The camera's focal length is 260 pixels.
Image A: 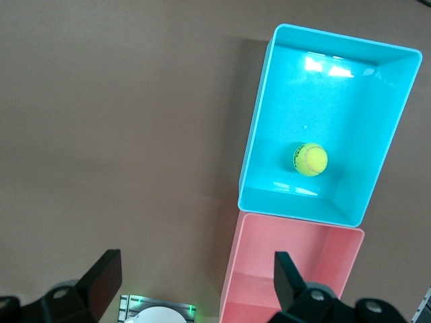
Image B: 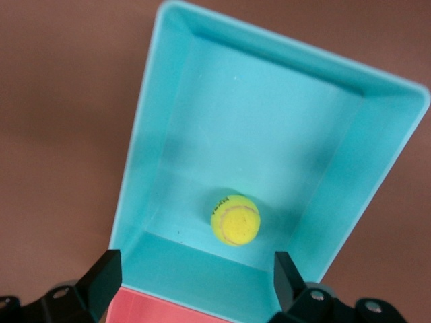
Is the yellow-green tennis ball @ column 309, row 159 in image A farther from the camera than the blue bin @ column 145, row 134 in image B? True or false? True.
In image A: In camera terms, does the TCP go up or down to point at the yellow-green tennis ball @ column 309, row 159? Up.
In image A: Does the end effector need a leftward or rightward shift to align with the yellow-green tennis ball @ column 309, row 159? Right.
